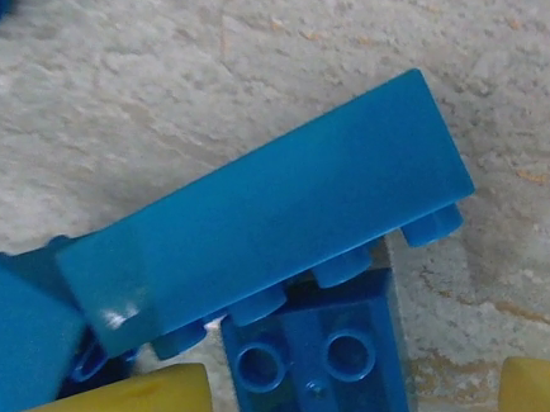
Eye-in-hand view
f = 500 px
Distance from the end of the fingers to the square four-stud blue brick @ (322, 393), please. Tell me briefly.

The gap is 0.3 inches.

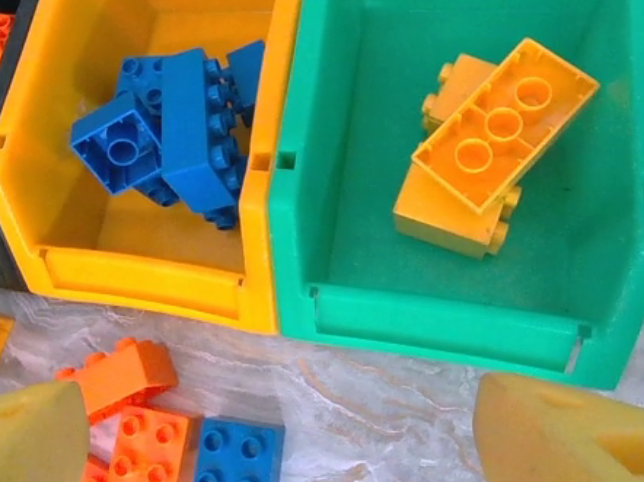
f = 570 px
Distance from the end of the fingers to the yellow bin @ (149, 277), please. Tell me briefly.

The gap is 6.0 inches.

